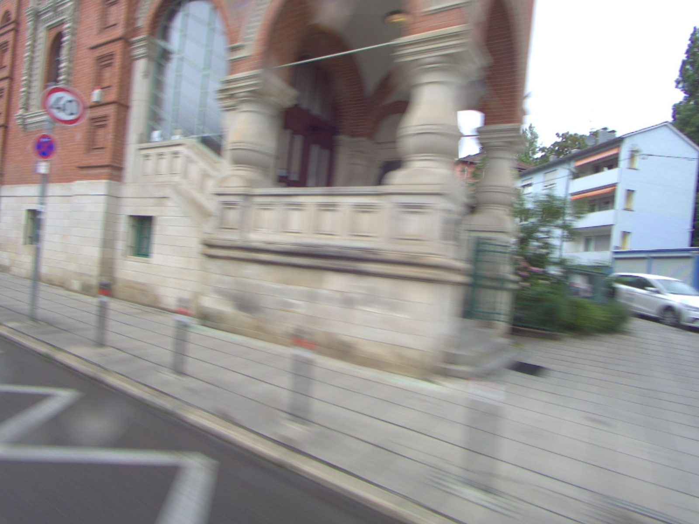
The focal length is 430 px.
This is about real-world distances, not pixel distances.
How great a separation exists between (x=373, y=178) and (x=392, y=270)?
5.86 m

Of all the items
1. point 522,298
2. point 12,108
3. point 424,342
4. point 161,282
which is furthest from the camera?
point 12,108

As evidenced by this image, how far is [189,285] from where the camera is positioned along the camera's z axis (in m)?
8.79

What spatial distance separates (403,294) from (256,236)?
302 cm

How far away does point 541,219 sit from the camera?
517 inches

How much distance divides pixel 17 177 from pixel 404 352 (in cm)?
1351

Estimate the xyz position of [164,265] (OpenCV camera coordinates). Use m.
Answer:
(-3.98, 0.07, 9.26)

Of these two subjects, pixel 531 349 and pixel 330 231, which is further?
pixel 531 349

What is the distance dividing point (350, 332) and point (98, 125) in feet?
28.4

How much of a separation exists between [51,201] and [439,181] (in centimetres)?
1108

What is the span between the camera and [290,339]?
6.82 m

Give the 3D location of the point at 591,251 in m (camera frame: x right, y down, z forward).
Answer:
(18.86, -0.80, 33.60)

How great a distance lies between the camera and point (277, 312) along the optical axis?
7.03m

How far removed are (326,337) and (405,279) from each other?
1.53m

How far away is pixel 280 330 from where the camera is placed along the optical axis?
6.96 metres

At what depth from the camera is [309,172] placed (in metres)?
10.0

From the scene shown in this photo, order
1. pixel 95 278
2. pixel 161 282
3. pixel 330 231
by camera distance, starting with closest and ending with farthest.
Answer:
pixel 330 231 → pixel 161 282 → pixel 95 278

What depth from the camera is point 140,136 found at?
10.3m

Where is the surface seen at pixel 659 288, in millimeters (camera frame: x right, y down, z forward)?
(9788, 813, 13538)

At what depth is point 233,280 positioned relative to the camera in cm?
763

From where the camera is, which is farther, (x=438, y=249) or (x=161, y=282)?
(x=161, y=282)

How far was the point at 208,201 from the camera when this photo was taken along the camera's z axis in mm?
8842

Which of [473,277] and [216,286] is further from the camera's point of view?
[473,277]
